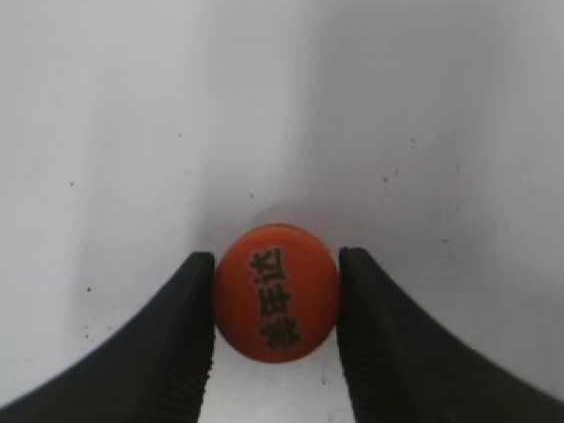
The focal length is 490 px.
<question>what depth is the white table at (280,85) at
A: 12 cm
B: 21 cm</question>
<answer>A: 12 cm</answer>
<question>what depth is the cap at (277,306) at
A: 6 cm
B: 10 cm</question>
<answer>B: 10 cm</answer>
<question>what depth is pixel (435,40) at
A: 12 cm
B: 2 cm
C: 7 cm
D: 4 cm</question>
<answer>A: 12 cm</answer>
